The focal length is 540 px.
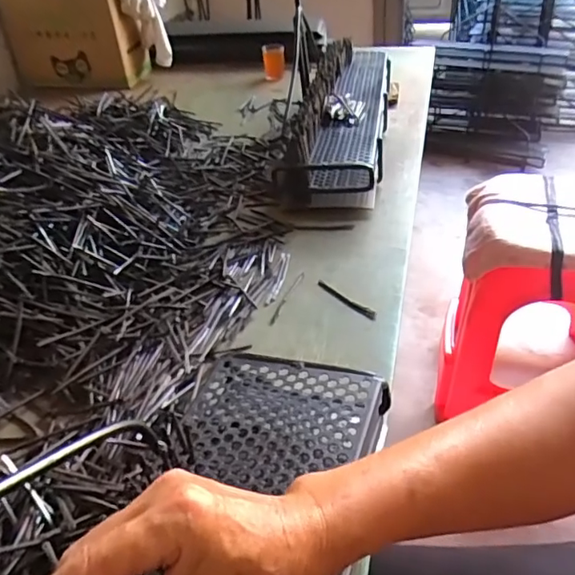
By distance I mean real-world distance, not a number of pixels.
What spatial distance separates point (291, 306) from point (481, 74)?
2123mm

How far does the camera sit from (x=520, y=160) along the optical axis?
2368 mm

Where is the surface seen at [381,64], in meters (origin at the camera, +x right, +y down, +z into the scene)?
(0.228, -0.540, 1.271)

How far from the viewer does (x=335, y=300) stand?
2.126ft

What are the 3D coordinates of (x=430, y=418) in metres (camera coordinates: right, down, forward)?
(0.337, 0.307, 1.271)

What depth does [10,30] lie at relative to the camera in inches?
54.44

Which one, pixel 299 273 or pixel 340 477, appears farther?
pixel 299 273

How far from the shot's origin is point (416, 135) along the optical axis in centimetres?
103.0

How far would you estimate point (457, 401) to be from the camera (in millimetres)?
1118

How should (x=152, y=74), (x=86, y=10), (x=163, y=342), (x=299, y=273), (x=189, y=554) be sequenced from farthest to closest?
(x=152, y=74) > (x=86, y=10) > (x=299, y=273) > (x=163, y=342) > (x=189, y=554)

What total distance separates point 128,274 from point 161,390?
0.704ft

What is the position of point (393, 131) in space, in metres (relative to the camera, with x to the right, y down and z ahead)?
(0.211, -0.310, 1.050)

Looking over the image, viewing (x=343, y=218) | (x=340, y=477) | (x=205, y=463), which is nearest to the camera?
(x=340, y=477)

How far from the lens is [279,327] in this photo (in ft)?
2.020

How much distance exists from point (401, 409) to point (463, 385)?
21.0 centimetres

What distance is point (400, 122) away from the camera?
110.6 centimetres

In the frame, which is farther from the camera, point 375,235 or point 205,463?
point 375,235

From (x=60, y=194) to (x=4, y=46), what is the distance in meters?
0.949

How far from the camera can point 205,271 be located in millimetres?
691

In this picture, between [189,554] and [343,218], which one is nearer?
[189,554]

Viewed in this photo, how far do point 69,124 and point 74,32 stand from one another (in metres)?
0.688

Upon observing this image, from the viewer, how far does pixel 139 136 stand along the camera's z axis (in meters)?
0.979

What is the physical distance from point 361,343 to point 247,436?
0.215 metres
